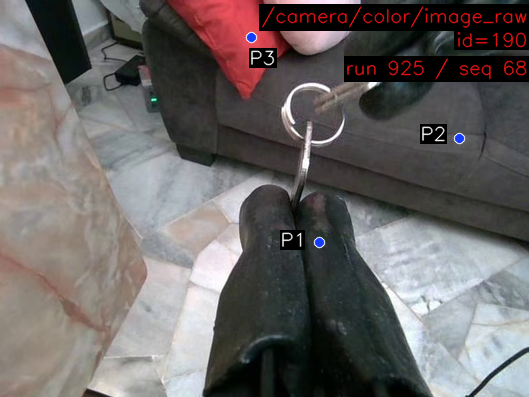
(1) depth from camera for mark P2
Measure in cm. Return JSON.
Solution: {"result_cm": 80.0}
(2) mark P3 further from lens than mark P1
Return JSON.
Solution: {"result": true}
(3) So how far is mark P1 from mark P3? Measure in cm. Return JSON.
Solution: {"result_cm": 75.6}
